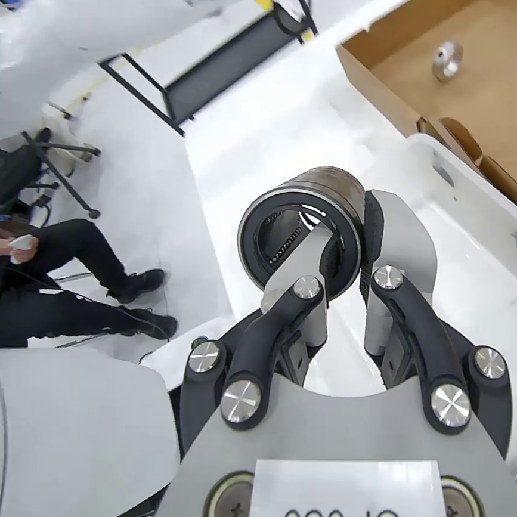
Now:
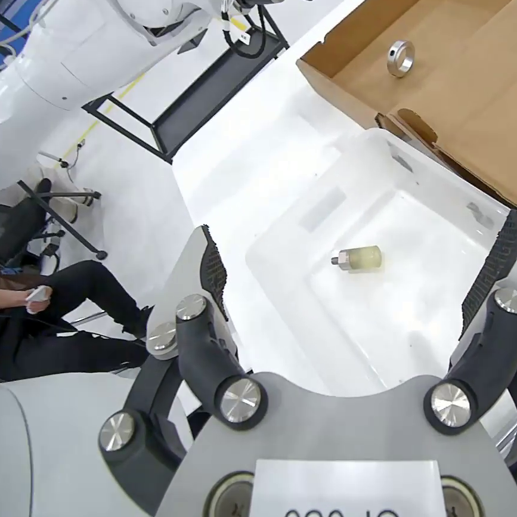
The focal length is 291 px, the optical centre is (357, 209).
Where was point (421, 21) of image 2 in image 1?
[471, 26]
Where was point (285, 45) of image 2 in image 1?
[312, 28]
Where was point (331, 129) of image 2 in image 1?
[361, 124]
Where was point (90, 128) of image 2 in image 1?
[98, 82]
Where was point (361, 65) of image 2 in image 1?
[401, 62]
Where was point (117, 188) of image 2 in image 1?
[118, 148]
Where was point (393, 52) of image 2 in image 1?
[441, 54]
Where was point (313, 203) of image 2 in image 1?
hidden
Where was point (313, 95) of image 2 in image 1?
[347, 85]
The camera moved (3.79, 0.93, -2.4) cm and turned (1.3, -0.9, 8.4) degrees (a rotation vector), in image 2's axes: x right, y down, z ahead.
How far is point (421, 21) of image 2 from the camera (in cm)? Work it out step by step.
Same point in image 1: (471, 26)
Lens distortion: too large to triangulate
Estimated depth ≈ 48.7 cm
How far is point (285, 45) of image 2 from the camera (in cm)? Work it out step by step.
Same point in image 1: (312, 28)
Lens distortion: too large to triangulate
Estimated depth ≈ 125.9 cm
